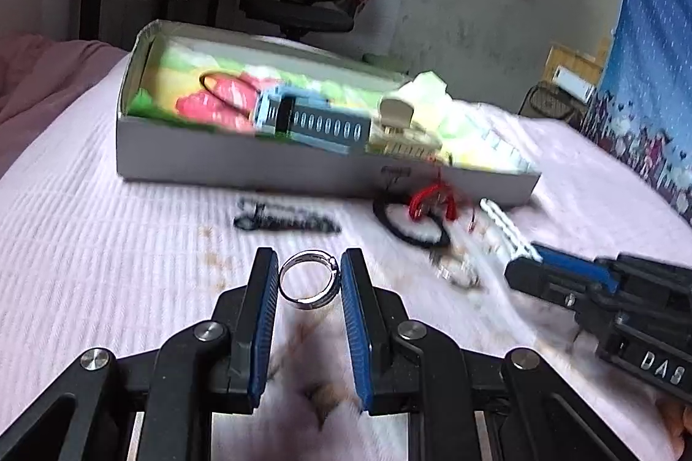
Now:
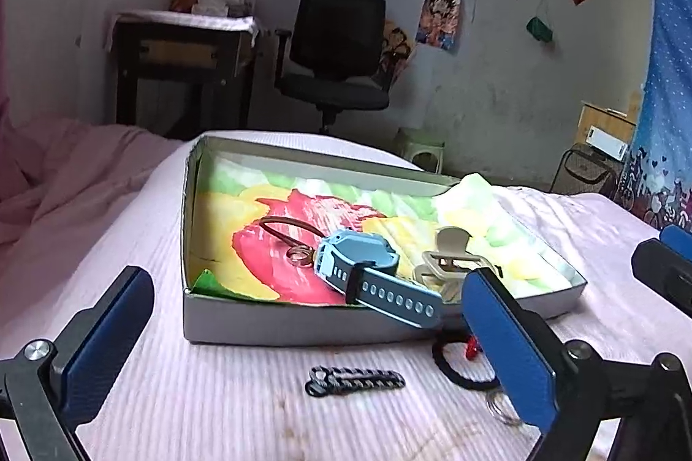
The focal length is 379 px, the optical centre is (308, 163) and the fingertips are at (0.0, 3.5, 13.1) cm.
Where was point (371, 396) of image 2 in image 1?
[304, 237]
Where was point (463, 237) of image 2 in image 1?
[407, 110]
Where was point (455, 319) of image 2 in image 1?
[396, 177]
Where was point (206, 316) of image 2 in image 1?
[136, 142]
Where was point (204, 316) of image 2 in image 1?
[134, 142]
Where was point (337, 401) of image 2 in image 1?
[266, 236]
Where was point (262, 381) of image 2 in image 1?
[190, 212]
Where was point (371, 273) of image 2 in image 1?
[301, 106]
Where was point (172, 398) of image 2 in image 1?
[97, 227]
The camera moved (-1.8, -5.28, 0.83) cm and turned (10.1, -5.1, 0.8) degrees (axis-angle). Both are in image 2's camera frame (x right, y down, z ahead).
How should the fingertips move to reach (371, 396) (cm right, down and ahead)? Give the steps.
Same point in image 1: (304, 237)
Lens distortion: too large to triangulate
Depth ≈ 16.5 cm
Right of the camera ≈ 3.2 cm
Down from the camera ≈ 11.9 cm
From the fingertips = (right, down, depth) − fingertips = (3.2, 11.9, 16.5) − (0.0, 3.5, 13.1) = (3.2, 8.4, 3.4) cm
If I closed now, would that point be between the fingertips? no
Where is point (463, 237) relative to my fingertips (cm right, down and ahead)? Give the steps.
Same point in image 1: (407, 110)
Lens distortion: too large to triangulate
Depth ≈ 28.3 cm
Right of the camera ≈ 12.5 cm
Down from the camera ≈ 6.0 cm
From the fingertips = (right, down, depth) − fingertips = (12.5, 6.0, 28.3) − (0.0, 3.5, 13.1) = (12.5, 2.5, 15.2) cm
If I closed now, would that point be between the fingertips? no
